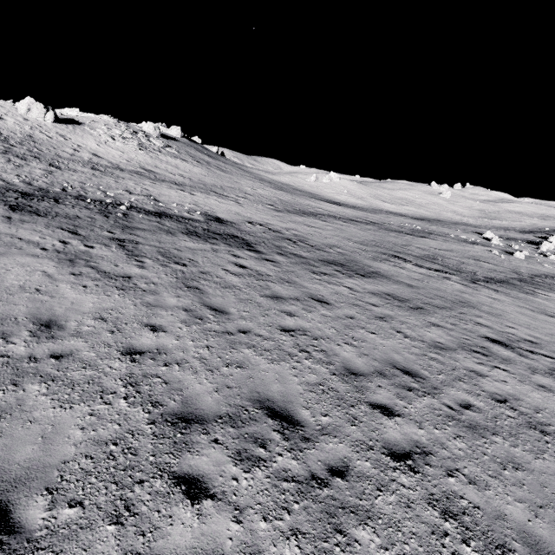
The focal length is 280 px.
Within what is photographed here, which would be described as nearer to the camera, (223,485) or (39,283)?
(223,485)

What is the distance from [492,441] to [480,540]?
2.41 metres

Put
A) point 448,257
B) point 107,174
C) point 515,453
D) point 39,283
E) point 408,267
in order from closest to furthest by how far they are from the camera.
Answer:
point 515,453, point 39,283, point 408,267, point 448,257, point 107,174

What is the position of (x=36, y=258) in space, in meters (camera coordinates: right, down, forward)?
(-8.06, -0.62, 9.30)

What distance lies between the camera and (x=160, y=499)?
3.76 m

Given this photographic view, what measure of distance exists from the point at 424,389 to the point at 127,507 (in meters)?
6.61

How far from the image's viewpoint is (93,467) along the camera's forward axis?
3945mm

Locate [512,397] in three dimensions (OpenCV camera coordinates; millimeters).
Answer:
(6274, 3212, 7422)

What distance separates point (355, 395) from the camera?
6.32m

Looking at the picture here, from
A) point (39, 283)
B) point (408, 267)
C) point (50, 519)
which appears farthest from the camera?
point (408, 267)

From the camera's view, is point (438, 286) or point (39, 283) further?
point (438, 286)

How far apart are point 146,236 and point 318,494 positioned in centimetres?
1299

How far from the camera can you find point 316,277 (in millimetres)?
13133

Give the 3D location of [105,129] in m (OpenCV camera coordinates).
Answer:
(-27.45, -23.58, 44.25)

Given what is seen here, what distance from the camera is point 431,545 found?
12.7 ft

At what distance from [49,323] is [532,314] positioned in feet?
65.7

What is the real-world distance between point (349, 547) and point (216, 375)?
3598mm

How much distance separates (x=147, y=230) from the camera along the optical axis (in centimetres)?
1463

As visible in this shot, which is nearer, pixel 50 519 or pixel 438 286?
pixel 50 519

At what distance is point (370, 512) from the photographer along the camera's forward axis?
13.5ft

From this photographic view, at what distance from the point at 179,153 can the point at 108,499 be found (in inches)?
2187

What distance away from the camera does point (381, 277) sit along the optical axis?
1512 cm

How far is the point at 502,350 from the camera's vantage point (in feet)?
32.4
